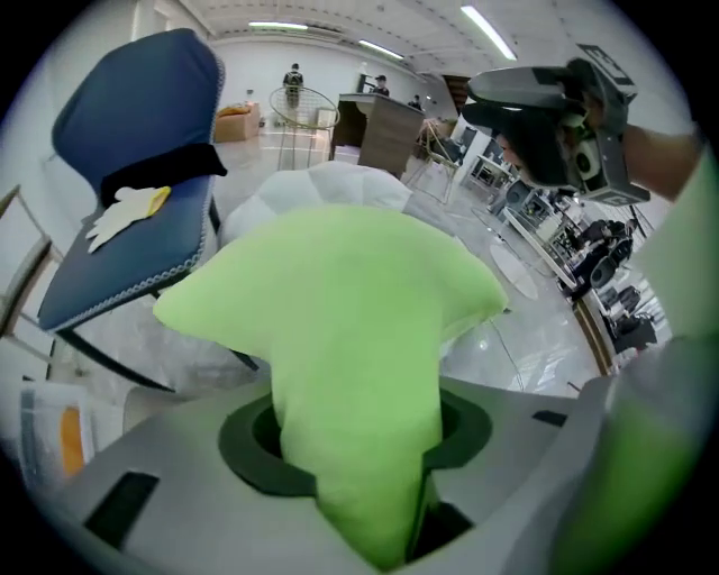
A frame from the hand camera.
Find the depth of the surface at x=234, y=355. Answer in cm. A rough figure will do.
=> That's 44 cm.
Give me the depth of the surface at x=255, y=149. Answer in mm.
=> I'd say 1675 mm.
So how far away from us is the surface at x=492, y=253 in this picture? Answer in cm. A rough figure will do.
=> The camera is 86 cm from the surface at x=492, y=253.
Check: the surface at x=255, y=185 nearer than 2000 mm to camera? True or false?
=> True.
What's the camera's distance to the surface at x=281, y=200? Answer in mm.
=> It's roughly 494 mm from the lens.
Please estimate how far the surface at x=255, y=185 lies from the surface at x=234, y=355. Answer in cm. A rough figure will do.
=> Around 123 cm.
